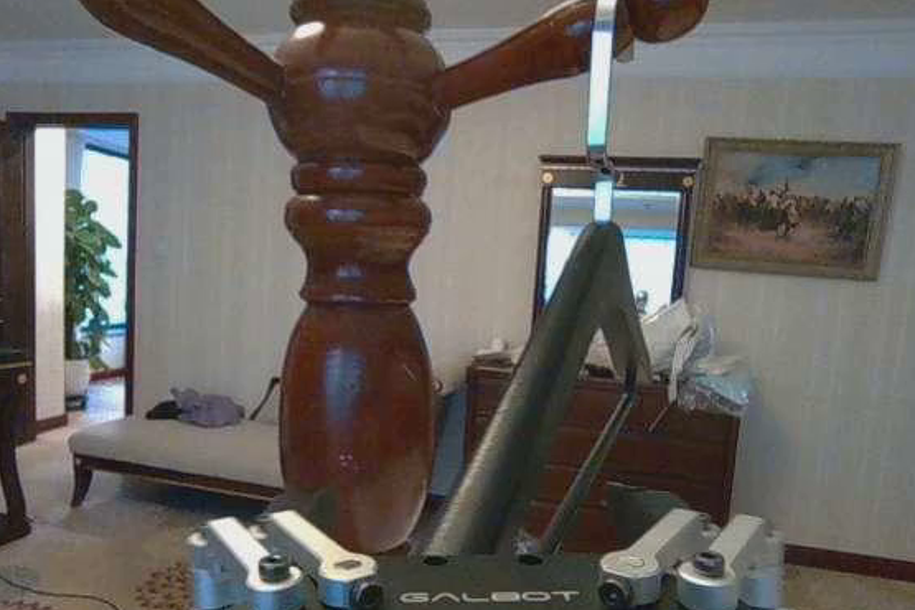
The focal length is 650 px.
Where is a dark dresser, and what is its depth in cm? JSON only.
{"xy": [671, 449], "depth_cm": 275.2}
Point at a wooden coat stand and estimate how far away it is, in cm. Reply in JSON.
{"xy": [360, 94], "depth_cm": 27.8}
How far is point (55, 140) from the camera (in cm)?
421.8
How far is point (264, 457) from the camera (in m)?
3.007
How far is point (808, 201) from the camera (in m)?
2.995
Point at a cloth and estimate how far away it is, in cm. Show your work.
Pixel: (203, 408)
Edges: (179, 404), (242, 417)
Span in pixels = sqrt((242 - 179)**2 + (417 - 404)**2) = 64 px
Real span ~ 33.6 cm
Depth = focal length * real span / span in pixels = 650 * 33.6 / 64 = 341.2 cm
